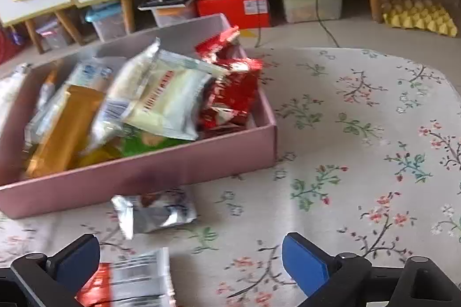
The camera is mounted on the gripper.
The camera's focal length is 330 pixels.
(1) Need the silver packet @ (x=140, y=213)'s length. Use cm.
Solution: About 5.7 cm
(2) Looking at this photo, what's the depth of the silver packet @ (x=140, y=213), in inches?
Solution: About 9.3 in
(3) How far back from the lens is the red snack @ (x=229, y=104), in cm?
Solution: About 24.7 cm
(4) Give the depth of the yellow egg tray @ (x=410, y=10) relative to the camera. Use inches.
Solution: About 34.3 in
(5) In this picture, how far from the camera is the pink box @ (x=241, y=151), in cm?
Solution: About 24.3 cm
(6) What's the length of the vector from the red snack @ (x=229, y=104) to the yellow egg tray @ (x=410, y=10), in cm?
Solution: About 107.0 cm
